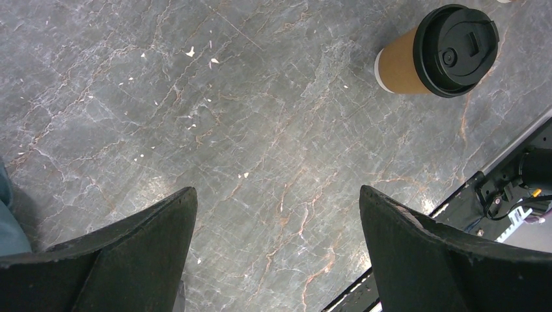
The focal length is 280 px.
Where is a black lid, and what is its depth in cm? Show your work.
Pixel: (457, 39)
Edge pixels: (422, 21), (484, 75)
Span in pixels = sqrt((484 - 422)^2 + (75 - 21)^2) = 82 px
True span ≈ 8.2 cm
Depth = focal length * true span / span in pixels = 280 * 8.2 / 82 = 28.0 cm
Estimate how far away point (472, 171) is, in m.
0.42
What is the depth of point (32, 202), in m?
0.26
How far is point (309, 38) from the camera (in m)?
0.33
